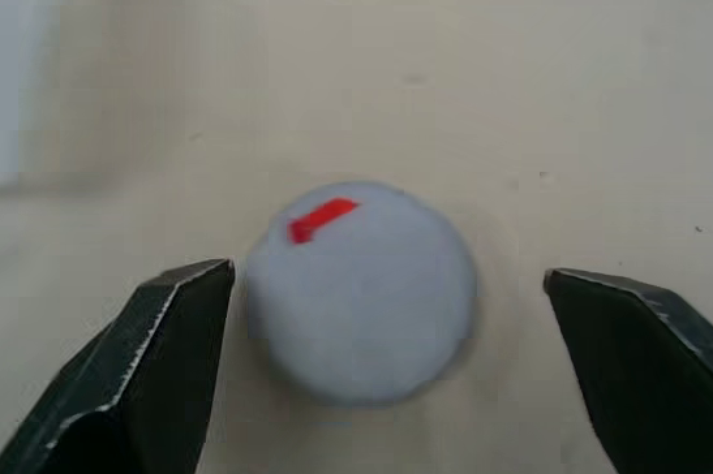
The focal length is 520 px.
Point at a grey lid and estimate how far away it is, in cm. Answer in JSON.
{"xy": [363, 292], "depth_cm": 9.4}
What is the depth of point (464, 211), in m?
0.127
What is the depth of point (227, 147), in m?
0.130
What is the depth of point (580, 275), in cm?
8.9
